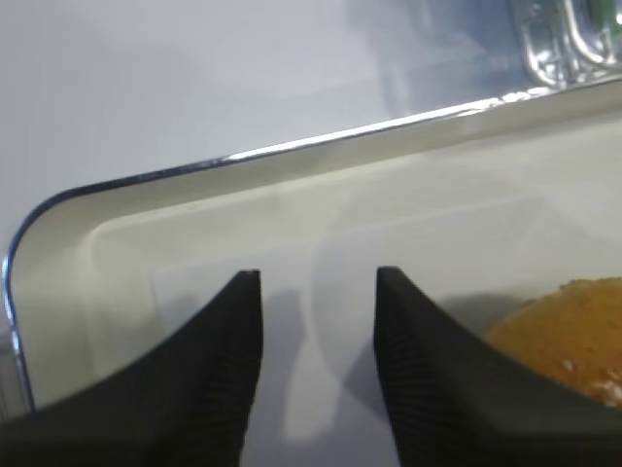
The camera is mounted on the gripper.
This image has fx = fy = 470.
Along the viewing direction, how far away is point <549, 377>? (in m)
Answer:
0.109
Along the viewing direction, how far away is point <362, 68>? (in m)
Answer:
0.176
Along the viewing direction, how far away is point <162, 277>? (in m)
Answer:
0.174
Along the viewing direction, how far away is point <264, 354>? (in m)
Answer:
0.175
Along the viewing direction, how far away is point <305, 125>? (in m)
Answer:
0.176
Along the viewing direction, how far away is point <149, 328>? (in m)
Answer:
0.175
